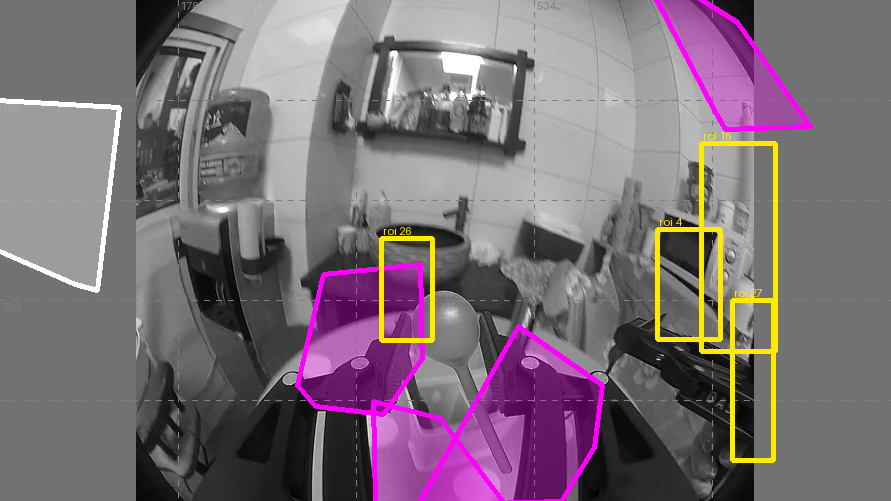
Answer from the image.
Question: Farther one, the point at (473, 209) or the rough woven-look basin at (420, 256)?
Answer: The point at (473, 209).

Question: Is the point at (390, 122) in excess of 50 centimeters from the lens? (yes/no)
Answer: Yes.

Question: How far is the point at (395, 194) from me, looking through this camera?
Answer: 107.1 centimeters.

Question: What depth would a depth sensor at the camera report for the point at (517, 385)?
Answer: 7.0 centimeters.

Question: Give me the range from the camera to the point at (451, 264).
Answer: 77.4 centimeters.

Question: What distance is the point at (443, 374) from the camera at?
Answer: 44.9 centimeters.

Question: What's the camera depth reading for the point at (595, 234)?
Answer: 110.7 centimeters.

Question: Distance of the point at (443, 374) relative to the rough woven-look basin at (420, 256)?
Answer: 36.7 centimeters.

